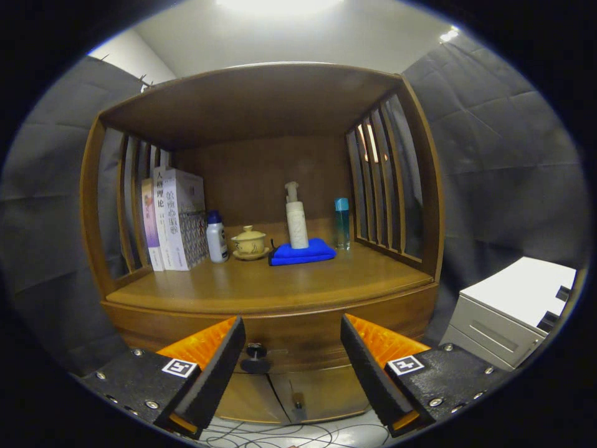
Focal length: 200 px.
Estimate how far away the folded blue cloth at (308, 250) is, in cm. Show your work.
True size: about 13.1 cm
Edge pixels: (270, 256), (330, 247)
Size in pixels = sqrt((330 - 270)^2 + (256 - 247)^2) = 61 px
Depth = focal length * true size / size in pixels = 200 * 13.1 / 61 = 43.0 cm
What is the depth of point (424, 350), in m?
0.07
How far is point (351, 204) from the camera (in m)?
0.58
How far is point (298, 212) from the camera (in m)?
0.49
